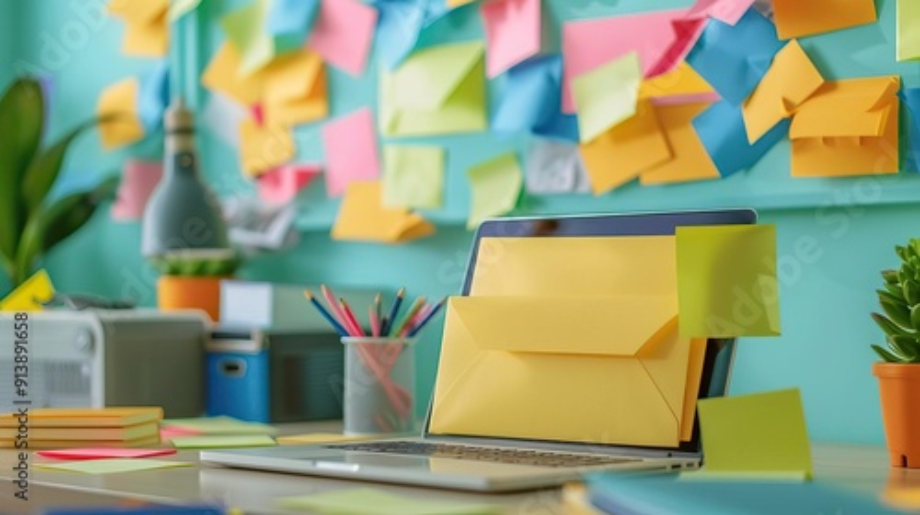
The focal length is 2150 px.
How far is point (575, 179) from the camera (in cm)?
201.1
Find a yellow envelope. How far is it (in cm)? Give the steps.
Position in the image: (563, 368)
Edge pixels: (438, 368), (689, 370)
Size in the image = √((689 - 438)² + (370 - 368)²) = 251 px
True size ≈ 19.8 cm
Distance from the camera = focal length × true size / size in the image = 2150 × 19.8 / 251 = 169.6 cm
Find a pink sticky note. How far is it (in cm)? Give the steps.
Position in the image: (624, 39)
Edge pixels: (563, 59), (703, 26)
Size in the image = √((703 - 563)² + (59 - 26)²) = 144 px
True size ≈ 13.1 cm
Distance from the camera = focal length × true size / size in the image = 2150 × 13.1 / 144 = 195.6 cm
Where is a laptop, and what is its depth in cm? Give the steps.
Position in the image: (505, 409)
Edge pixels: (218, 464), (753, 221)
Size in the image = √((753 - 218)² + (464 - 221)²) = 588 px
True size ≈ 46.5 cm
Distance from the camera = focal length × true size / size in the image = 2150 × 46.5 / 588 = 170.0 cm
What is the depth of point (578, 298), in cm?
170.1
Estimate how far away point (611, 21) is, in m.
1.98
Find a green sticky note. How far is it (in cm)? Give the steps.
Position in the image: (113, 466)
Edge pixels: (35, 466), (190, 464)
Size in the image = √((190 - 35)² + (466 - 464)²) = 155 px
True size ≈ 11.7 cm
Distance from the camera = focal length × true size / size in the image = 2150 × 11.7 / 155 = 162.3 cm
